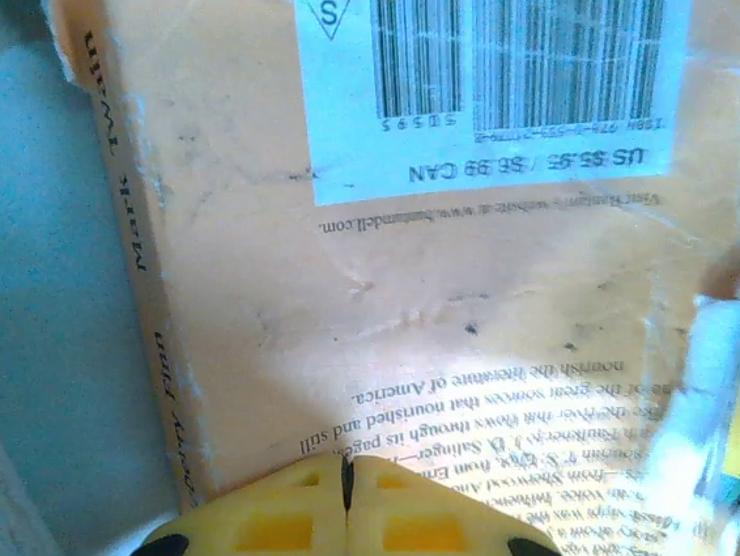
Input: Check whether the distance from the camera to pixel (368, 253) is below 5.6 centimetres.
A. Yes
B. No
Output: B
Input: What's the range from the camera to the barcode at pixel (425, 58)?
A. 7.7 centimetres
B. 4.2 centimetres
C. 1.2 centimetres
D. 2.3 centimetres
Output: A
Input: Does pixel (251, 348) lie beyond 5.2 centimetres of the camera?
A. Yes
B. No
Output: A
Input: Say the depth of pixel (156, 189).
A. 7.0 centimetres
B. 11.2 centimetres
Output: A
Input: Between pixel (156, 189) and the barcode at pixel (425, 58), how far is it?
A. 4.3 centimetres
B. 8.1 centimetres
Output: A
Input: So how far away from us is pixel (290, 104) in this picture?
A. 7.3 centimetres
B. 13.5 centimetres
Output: A
